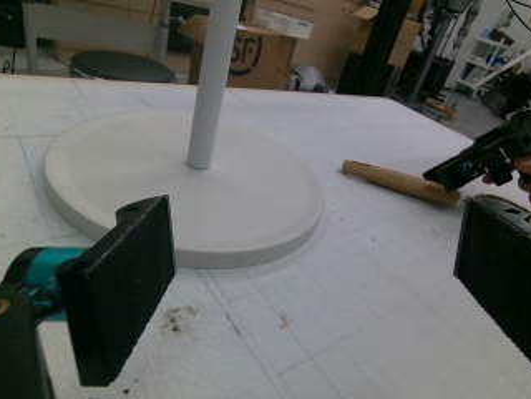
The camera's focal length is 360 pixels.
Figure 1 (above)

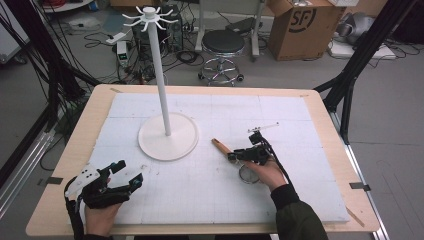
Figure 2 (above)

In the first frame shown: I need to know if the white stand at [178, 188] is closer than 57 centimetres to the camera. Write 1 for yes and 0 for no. 1
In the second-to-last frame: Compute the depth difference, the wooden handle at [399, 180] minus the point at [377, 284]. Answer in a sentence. The range offset of the wooden handle at [399, 180] beyond the point at [377, 284] is 13.0 centimetres.
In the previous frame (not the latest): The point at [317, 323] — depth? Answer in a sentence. The z-distance from the camera to the point at [317, 323] is 20.2 centimetres.
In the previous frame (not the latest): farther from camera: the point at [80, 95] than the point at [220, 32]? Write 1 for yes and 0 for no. 1
